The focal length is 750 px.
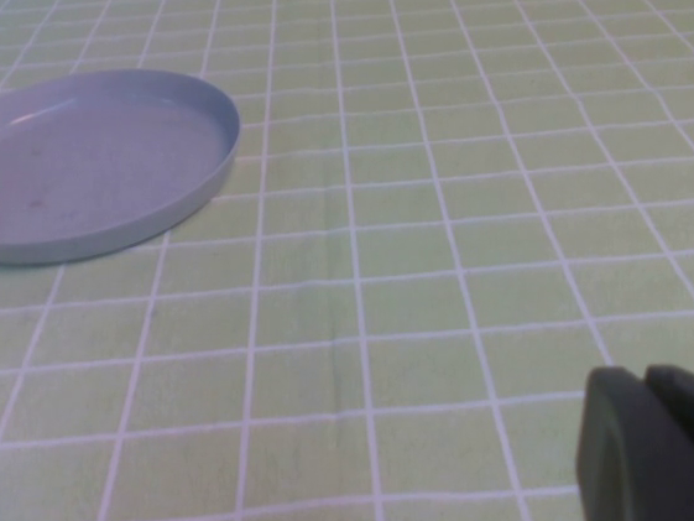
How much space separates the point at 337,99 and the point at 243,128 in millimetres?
68

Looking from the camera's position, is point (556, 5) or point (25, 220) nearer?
point (25, 220)

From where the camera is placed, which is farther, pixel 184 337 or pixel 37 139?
pixel 37 139

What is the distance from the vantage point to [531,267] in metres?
0.362

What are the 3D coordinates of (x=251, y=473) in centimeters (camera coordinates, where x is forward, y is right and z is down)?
(28.2, -3.6, 8.0)

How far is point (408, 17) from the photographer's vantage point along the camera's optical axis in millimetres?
615

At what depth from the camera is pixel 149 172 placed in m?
0.454

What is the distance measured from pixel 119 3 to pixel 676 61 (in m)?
0.468

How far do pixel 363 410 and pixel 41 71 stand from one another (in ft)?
1.381

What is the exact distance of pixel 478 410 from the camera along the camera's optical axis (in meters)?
0.297

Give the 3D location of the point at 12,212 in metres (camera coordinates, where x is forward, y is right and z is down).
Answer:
(0.429, -0.187, -0.027)

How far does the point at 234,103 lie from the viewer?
480 millimetres

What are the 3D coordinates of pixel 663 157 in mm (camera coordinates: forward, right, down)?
(429, 179, -58)

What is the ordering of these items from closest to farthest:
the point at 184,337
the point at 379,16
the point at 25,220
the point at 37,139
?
the point at 184,337 < the point at 25,220 < the point at 37,139 < the point at 379,16

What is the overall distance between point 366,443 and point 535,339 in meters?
0.090

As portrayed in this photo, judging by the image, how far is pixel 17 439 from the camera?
0.993 ft

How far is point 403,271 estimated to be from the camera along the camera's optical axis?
1.207ft

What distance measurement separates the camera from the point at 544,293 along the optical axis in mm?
348

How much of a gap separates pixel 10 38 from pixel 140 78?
0.184 metres

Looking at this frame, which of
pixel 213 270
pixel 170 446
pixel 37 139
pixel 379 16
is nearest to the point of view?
pixel 170 446

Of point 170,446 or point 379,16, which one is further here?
point 379,16

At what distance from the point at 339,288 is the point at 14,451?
15.5 centimetres

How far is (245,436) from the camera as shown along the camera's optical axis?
29.5 centimetres
